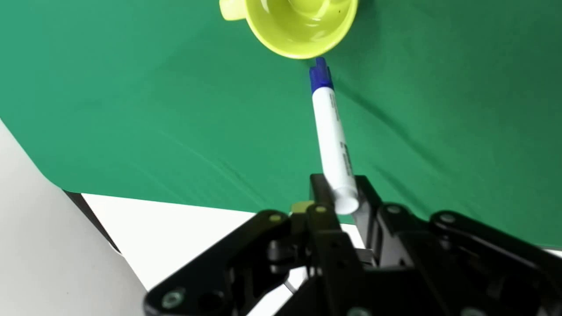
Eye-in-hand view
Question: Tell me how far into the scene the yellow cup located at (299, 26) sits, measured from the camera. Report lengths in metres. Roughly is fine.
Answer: 0.29 metres.

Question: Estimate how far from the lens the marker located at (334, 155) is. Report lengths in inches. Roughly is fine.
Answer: 6 inches.

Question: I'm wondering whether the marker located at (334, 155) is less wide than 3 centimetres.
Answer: Yes.

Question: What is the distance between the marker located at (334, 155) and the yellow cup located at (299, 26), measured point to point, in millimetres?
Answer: 175 millimetres.

